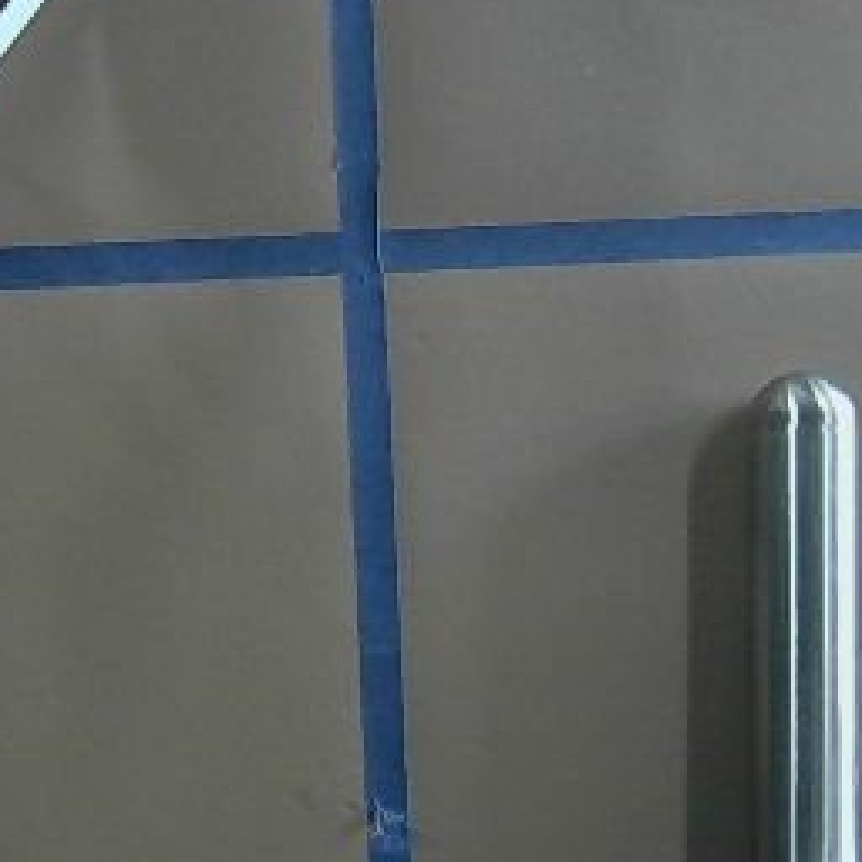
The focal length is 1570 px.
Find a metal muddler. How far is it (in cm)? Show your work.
Pixel: (806, 469)
Opposite edges: (755, 809), (856, 809)
Size in the image = 856 − 755 = 101 px
Actual size ≈ 2.2 cm
Depth = focal length × actual size ÷ size in the image = 1570 × 2.2 ÷ 101 = 34.2 cm
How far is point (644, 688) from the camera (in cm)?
36.2
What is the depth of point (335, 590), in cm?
36.1
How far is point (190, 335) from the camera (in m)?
0.359
